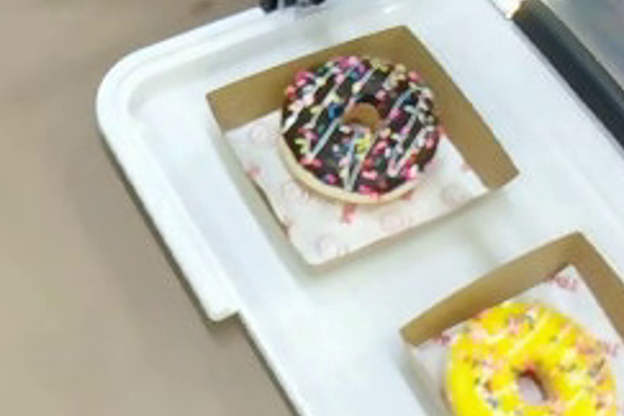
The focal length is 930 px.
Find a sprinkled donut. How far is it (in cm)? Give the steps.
Location: (360, 137)
Edges: (281, 129), (440, 129)
Size in pixels = 440 - 281 = 159 px
Physical size ≈ 9.1 cm
Distance = focal length · physical size / size in pixels = 930 · 9.1 / 159 = 53.2 cm
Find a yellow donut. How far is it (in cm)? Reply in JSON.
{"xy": [520, 340], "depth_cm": 46.7}
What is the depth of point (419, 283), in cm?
51.5
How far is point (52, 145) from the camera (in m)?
0.540
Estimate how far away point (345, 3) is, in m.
0.596
